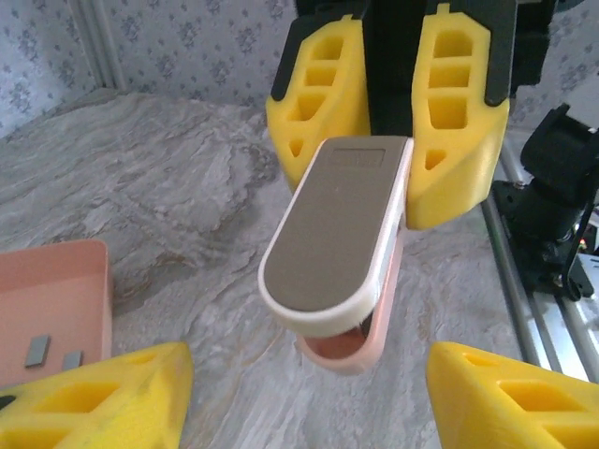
quick q: the salmon-pink tray at column 56, row 281 under 200 millimetres from the cam? (yes/no)
No
quick q: the stapler at column 335, row 239 under 160 millimetres from the cam? (yes/no)
Yes
quick q: the surface at column 274, row 16 under 340 millimetres from the cam? (yes/no)
No
quick q: the surface at column 192, row 131 under 250 millimetres from the cam? (yes/no)
No
quick q: the surface at column 248, row 195 under 200 millimetres from the cam? (yes/no)
No
quick q: the surface at column 88, row 289 under 170 millimetres from the cam? (yes/no)
No
What depth would a depth sensor at the camera report for the surface at column 406, row 224?
101 millimetres
Work out how far the surface at column 220, row 139 is from the camera's viewpoint.
592 millimetres
